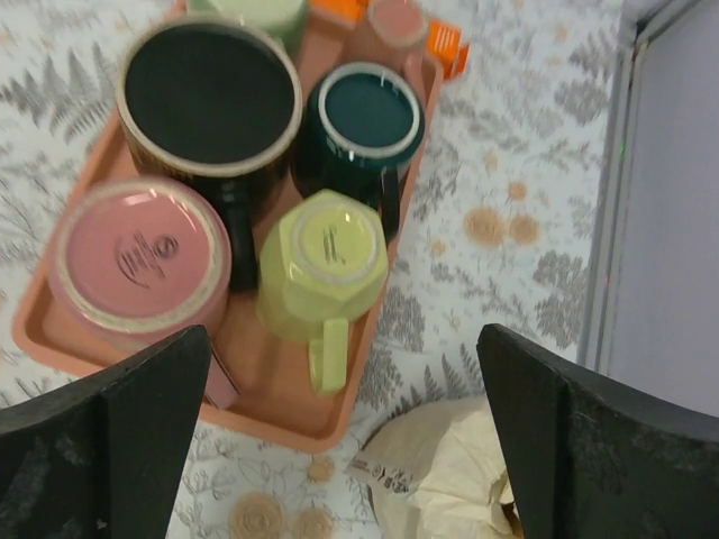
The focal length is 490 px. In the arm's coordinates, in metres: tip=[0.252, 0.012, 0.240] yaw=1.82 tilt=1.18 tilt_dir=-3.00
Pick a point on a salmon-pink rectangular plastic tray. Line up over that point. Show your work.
Salmon-pink rectangular plastic tray: pixel (280, 412)
Spot straight below the gripper: (277, 384)
Offset right in the picture ≈ 0.002 m
Offset up in the picture ≈ -0.019 m
Picture right, in the arm's axes = (cos(yaw), sin(yaw)) = (cos(1.82), sin(1.82)) = (-0.247, 0.969)
Picture up, in the arm's axes = (-sin(yaw), cos(yaw)) = (-0.969, -0.247)
Move = offset right · picture right + offset up · picture up = 0.002 · (-0.247, 0.969) + (-0.019) · (-0.969, -0.247) = (0.018, 0.007) m
Goal = tip + move = (0.252, 0.012) + (0.018, 0.007) = (0.270, 0.019) m
Length of the move = √(0.018² + 0.007²) = 0.019 m
Lined up to begin with (within 0.02 m)? 0.019 < 0.02, so yes
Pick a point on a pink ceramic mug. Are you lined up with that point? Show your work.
Pink ceramic mug: pixel (140, 257)
Spot straight below the gripper: (277, 384)
Offset right in the picture ≈ -0.080 m
Offset up in the picture ≈ 0.052 m
Picture right, in the arm's axes = (cos(yaw), sin(yaw)) = (cos(1.82), sin(1.82)) = (-0.247, 0.969)
Picture up, in the arm's axes = (-sin(yaw), cos(yaw)) = (-0.969, -0.247)
Move = offset right · picture right + offset up · picture up = -0.080 · (-0.247, 0.969) + 0.052 · (-0.969, -0.247) = (-0.031, -0.090) m
Goal = tip + move = (0.252, 0.012) + (-0.031, -0.090) = (0.221, -0.078) m
Length of the move = √((-0.031)² + (-0.090)²) = 0.095 m
Lined up (within 0.02 m)? 0.095 ≥ 0.02, so no
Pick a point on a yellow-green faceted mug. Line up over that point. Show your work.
Yellow-green faceted mug: pixel (322, 257)
Spot straight below the gripper: (277, 384)
Offset right in the picture ≈ 0.011 m
Offset up in the picture ≈ 0.059 m
Picture right, in the arm's axes = (cos(yaw), sin(yaw)) = (cos(1.82), sin(1.82)) = (-0.247, 0.969)
Picture up, in the arm's axes = (-sin(yaw), cos(yaw)) = (-0.969, -0.247)
Move = offset right · picture right + offset up · picture up = 0.011 · (-0.247, 0.969) + 0.059 · (-0.969, -0.247) = (-0.060, -0.004) m
Goal = tip + move = (0.252, 0.012) + (-0.060, -0.004) = (0.192, 0.008) m
Length of the move = √((-0.060)² + (-0.004)²) = 0.060 m
Lined up to begin with (within 0.02 m)? 0.060 ≥ 0.02, so no
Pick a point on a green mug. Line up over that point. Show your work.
Green mug: pixel (360, 139)
Spot straight below the gripper: (277, 384)
Offset right in the picture ≈ 0.039 m
Offset up in the picture ≈ 0.150 m
Picture right, in the arm's axes = (cos(yaw), sin(yaw)) = (cos(1.82), sin(1.82)) = (-0.247, 0.969)
Picture up, in the arm's axes = (-sin(yaw), cos(yaw)) = (-0.969, -0.247)
Move = offset right · picture right + offset up · picture up = 0.039 · (-0.247, 0.969) + 0.150 · (-0.969, -0.247) = (-0.155, 0.001) m
Goal = tip + move = (0.252, 0.012) + (-0.155, 0.001) = (0.097, 0.013) m
Length of the move = √((-0.155)² + 0.001²) = 0.155 m
Lined up to begin with (within 0.02 m)? 0.155 ≥ 0.02, so no
